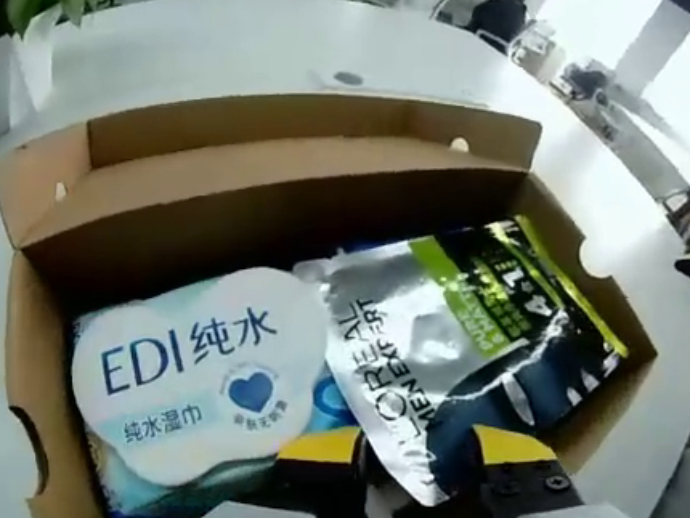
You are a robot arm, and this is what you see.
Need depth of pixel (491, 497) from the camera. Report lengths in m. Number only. 0.061
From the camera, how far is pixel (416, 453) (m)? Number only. 0.106
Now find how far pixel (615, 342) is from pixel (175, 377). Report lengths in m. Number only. 0.222
